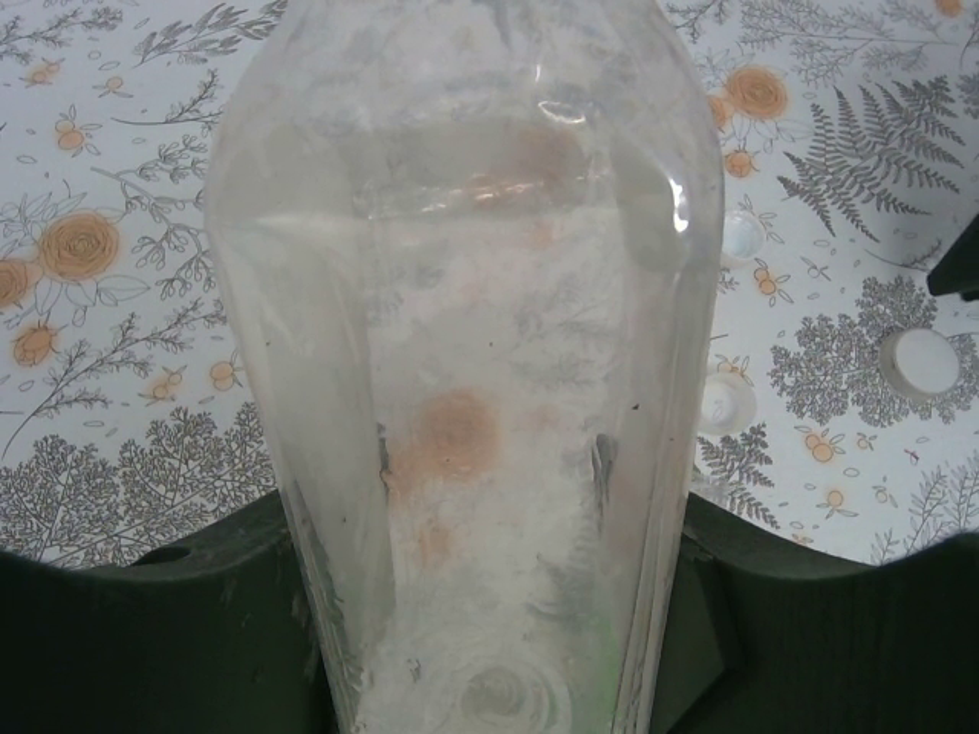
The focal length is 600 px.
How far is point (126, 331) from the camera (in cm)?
30.2
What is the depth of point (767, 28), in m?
0.40
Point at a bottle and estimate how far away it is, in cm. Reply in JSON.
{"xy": [464, 191], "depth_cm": 30.9}
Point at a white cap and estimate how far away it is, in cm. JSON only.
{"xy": [920, 360], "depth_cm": 33.8}
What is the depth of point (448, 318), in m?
0.29
